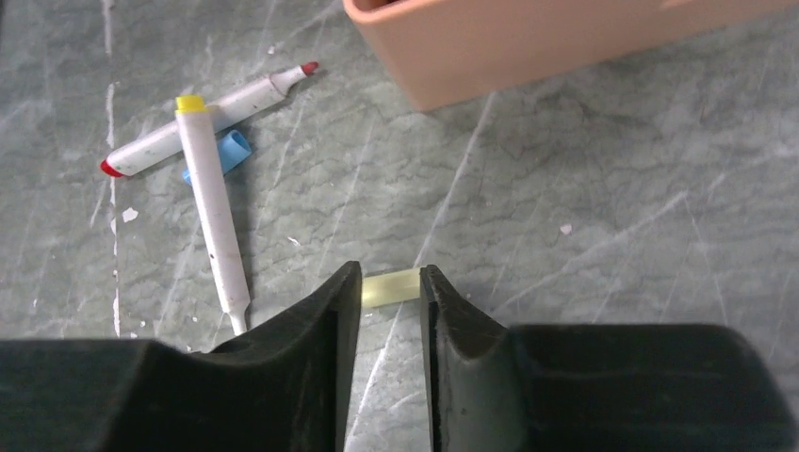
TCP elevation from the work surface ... 2.8 centimetres
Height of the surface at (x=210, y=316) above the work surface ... 0.0 centimetres
